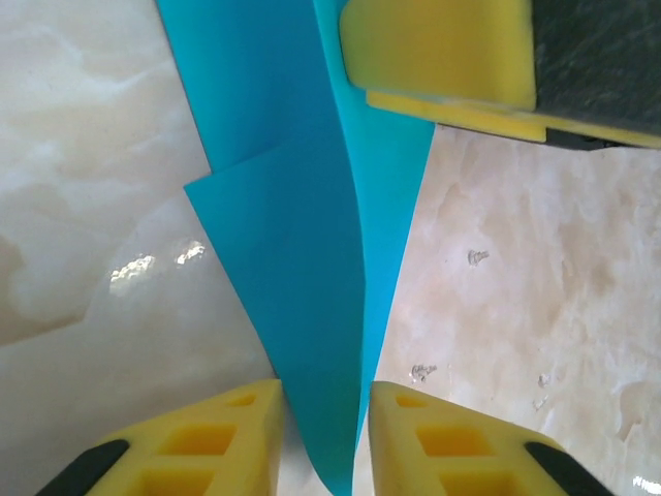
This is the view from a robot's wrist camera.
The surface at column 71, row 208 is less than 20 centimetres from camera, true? Yes
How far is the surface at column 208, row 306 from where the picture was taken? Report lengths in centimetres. 10.1 centimetres
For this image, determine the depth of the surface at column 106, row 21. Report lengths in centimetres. 9.3 centimetres
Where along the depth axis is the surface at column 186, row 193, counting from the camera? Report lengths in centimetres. 10.0 centimetres
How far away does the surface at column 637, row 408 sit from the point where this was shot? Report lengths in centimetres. 24.3 centimetres
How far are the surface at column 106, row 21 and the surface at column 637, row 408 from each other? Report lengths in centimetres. 31.9 centimetres
